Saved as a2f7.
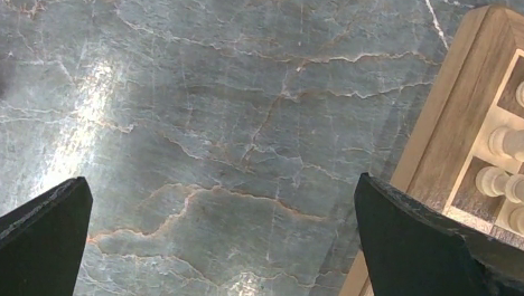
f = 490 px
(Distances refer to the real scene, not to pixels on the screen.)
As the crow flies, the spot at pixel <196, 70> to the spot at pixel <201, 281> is 12.2 cm.
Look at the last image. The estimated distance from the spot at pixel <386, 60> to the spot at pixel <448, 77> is 3.6 cm.
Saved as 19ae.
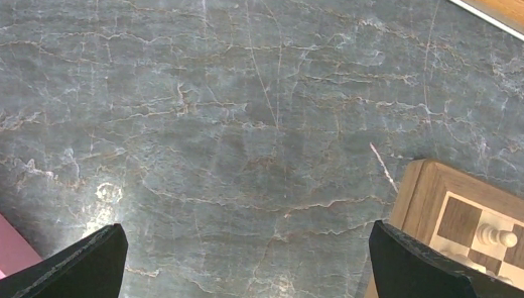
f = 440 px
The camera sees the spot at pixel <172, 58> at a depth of 31.3 cm.
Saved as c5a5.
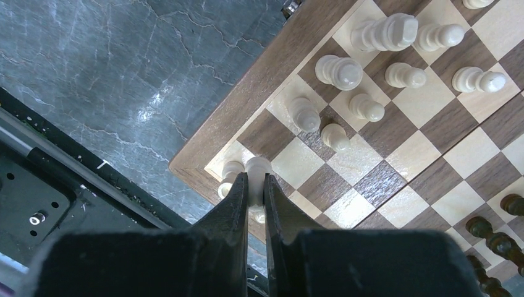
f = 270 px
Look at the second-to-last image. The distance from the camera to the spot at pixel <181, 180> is 30.5 cm.
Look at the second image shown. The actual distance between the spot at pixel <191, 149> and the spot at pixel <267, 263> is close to 10.0 cm.
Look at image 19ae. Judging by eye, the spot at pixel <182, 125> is 30.9 cm from the camera.
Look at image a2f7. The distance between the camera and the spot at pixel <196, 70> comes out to 26.6 cm.
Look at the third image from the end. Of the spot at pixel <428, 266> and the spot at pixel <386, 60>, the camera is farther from the spot at pixel <386, 60>.
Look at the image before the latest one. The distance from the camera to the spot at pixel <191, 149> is 30.9 cm.
